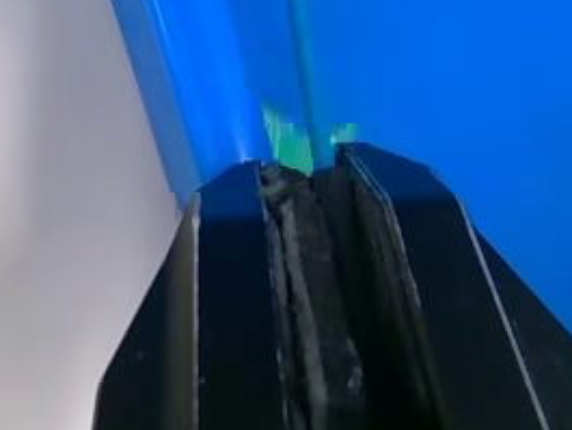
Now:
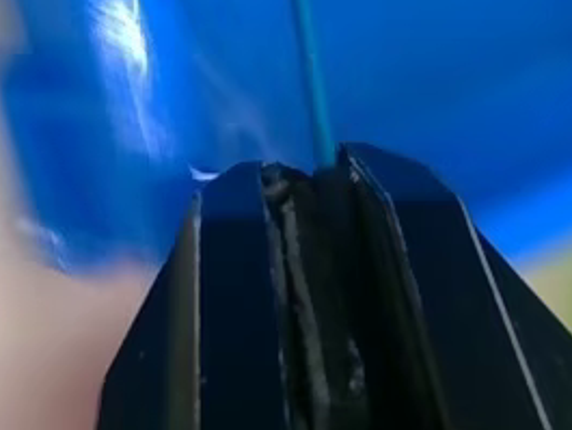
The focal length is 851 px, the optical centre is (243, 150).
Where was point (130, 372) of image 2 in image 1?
on the gripper
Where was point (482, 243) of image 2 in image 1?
on the gripper
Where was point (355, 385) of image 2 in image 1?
on the gripper
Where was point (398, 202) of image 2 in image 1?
on the gripper
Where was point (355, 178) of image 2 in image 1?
on the gripper
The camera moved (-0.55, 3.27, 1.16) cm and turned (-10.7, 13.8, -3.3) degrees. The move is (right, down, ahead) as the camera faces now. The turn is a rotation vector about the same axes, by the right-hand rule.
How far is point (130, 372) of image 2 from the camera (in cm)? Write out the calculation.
In image 1: it moves with the camera, so can't triangulate
Depth ≈ 6.3 cm
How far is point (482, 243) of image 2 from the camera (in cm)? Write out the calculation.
In image 1: it moves with the camera, so can't triangulate
Depth ≈ 6.9 cm
